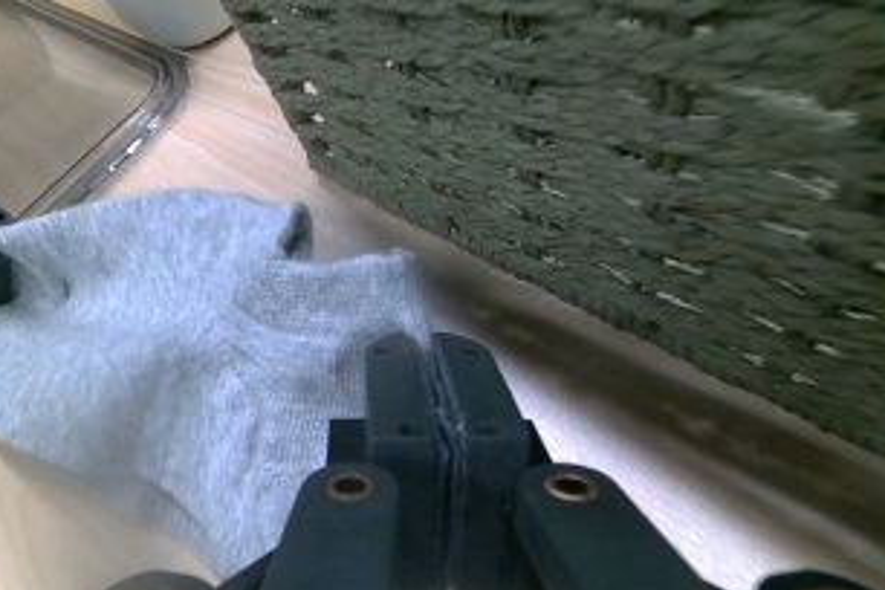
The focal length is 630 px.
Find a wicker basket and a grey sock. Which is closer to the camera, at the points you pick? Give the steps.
Wicker basket: at (701, 157), depth ≈ 9.1 cm
Grey sock: at (160, 371), depth ≈ 15.9 cm
Comparison: 9.1 < 15.9
Answer: wicker basket
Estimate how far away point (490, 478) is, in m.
0.078
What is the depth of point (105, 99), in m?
0.272
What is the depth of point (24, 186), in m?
0.261
